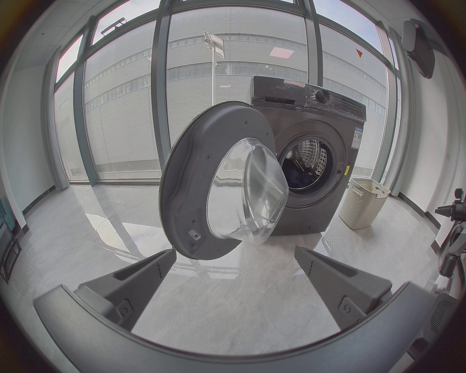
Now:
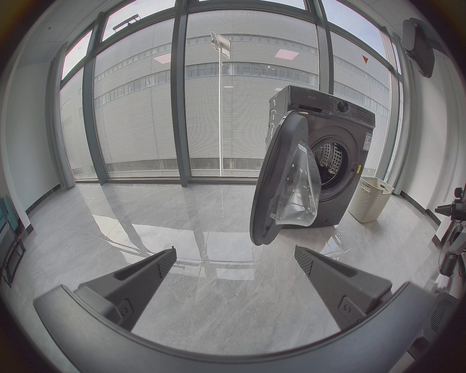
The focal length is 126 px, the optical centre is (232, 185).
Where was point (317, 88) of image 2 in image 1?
[306, 83]
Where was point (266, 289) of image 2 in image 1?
[231, 300]
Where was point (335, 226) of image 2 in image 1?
[322, 233]
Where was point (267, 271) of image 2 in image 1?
[234, 281]
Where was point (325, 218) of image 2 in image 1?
[308, 225]
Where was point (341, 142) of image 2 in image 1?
[323, 139]
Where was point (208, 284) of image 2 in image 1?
[172, 289]
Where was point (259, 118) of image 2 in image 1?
hidden
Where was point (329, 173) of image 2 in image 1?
[315, 175]
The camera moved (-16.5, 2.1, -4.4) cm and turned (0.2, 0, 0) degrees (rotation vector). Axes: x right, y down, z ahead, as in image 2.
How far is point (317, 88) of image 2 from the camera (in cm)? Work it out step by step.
Same point in image 1: (306, 83)
Lens distortion: too large to triangulate
Estimated depth ~ 95.4 cm
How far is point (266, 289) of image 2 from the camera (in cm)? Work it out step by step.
Same point in image 1: (231, 300)
Lens distortion: too large to triangulate
Estimated depth ~ 47.0 cm
